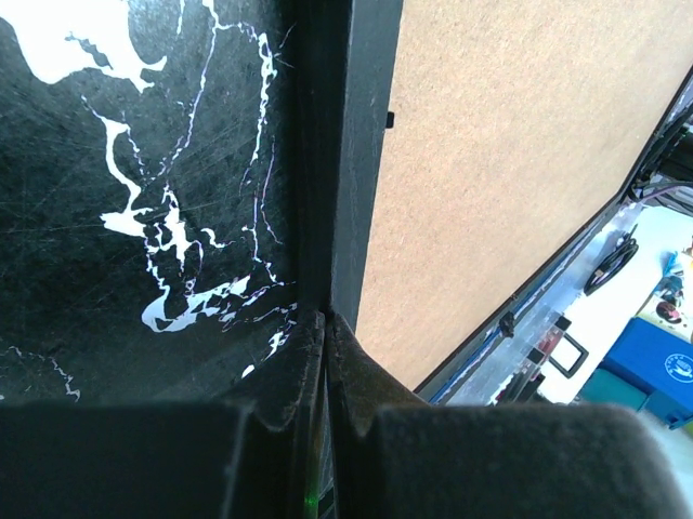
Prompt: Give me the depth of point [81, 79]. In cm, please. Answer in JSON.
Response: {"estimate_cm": 7.0}

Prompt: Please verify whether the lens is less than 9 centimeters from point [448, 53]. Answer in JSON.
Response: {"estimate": false}

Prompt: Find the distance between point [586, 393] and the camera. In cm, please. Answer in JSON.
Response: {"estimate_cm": 233.8}

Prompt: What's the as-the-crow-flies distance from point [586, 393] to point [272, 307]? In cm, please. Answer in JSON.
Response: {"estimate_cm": 258.8}

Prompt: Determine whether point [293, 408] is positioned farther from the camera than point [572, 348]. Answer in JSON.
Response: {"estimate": false}

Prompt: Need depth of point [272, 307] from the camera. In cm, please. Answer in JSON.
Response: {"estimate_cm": 14.7}

